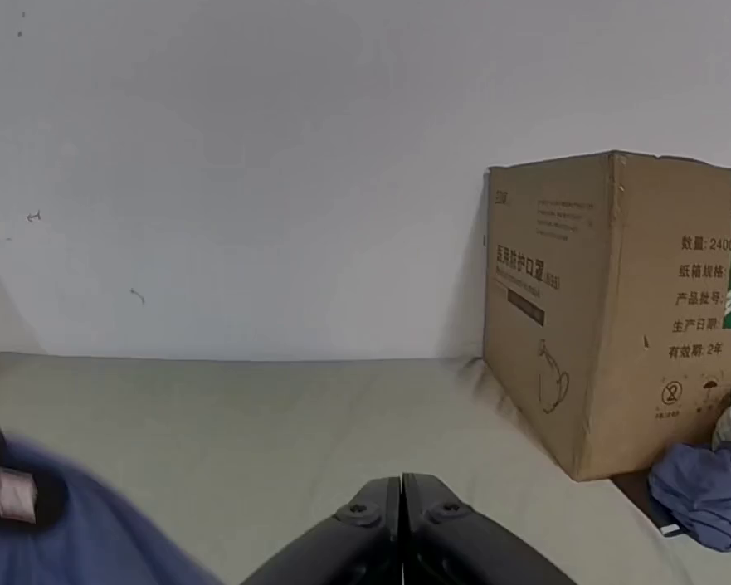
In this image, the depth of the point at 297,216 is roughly 116.8 centimeters.
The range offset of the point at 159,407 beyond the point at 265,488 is 25.5 centimeters.
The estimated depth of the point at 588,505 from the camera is 58.3 centimeters.
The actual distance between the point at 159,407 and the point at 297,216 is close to 56.3 centimeters.
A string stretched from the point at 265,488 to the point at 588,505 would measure 47.3 centimeters.
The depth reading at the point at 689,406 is 62.2 centimeters.
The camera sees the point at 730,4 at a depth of 103.5 centimeters.
